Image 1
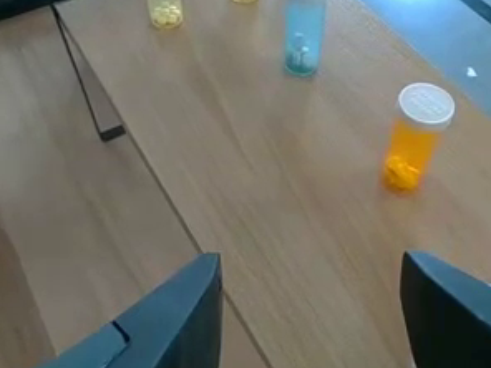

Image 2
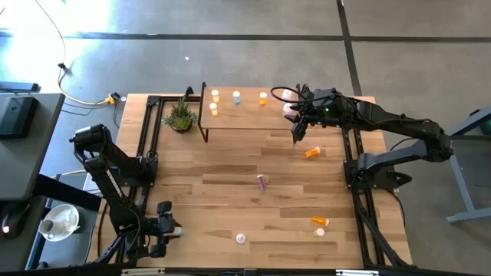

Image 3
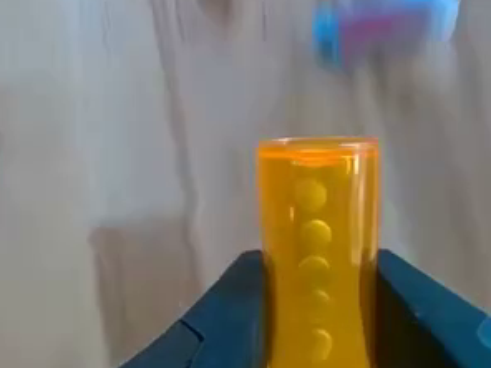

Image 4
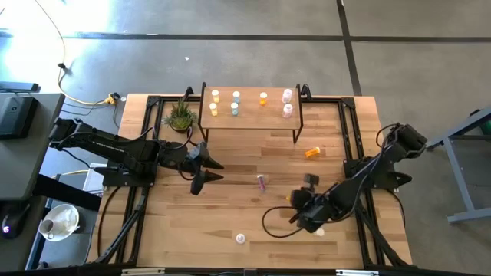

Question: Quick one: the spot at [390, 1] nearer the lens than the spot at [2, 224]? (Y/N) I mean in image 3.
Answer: N.

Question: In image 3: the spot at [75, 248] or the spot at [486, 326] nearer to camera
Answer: spot at [486, 326]

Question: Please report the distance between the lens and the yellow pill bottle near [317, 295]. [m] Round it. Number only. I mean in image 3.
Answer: 0.09

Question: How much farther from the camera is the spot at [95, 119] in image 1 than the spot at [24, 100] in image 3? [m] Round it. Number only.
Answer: 0.30

